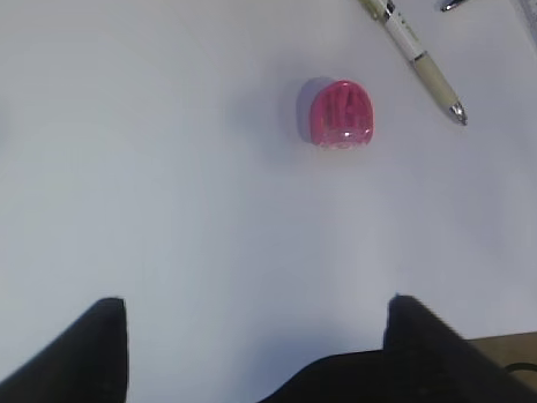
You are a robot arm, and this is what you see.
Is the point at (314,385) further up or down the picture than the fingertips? Down.
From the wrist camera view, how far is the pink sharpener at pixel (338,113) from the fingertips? 245 mm.
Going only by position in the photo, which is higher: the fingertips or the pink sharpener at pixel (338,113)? The pink sharpener at pixel (338,113).
